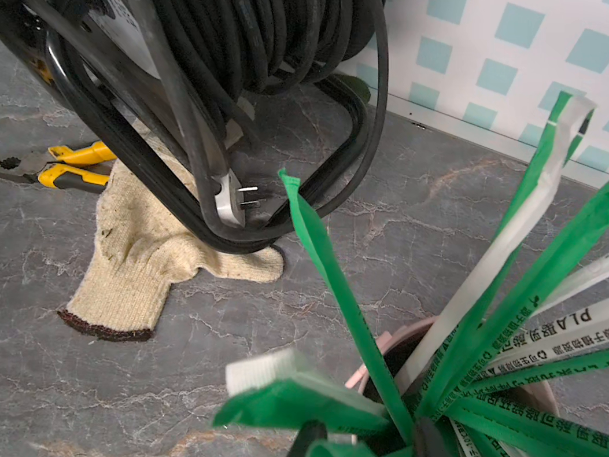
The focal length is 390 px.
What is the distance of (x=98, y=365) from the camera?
1.123ft

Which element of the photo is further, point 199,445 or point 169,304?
point 169,304

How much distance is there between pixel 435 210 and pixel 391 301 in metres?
0.098

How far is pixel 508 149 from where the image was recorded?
0.387m

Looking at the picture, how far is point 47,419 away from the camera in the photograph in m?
0.330

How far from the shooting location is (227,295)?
354 mm

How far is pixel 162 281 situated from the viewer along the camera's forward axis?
14.41 inches

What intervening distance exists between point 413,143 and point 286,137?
13.4 cm

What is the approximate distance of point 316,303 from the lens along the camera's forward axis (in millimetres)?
341

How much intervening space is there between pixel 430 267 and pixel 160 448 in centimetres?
25.2

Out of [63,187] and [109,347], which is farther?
[63,187]

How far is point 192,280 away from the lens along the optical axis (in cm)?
36.3

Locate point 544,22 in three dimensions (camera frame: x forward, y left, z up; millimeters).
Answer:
(328, -223, 179)

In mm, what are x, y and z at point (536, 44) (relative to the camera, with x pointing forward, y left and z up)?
(347, -227, 169)

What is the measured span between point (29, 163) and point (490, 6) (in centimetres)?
46.9

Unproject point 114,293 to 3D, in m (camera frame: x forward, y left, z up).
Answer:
(0.366, 0.157, -0.051)

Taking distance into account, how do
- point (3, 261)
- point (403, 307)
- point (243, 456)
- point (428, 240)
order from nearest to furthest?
point (243, 456)
point (403, 307)
point (428, 240)
point (3, 261)

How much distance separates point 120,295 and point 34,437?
108mm

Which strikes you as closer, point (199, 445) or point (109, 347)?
point (199, 445)

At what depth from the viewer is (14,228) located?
15.97 inches

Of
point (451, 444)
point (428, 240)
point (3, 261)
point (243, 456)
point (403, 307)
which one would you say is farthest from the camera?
point (3, 261)

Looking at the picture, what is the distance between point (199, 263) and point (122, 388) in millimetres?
106

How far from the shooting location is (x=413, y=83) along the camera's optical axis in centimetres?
44.2
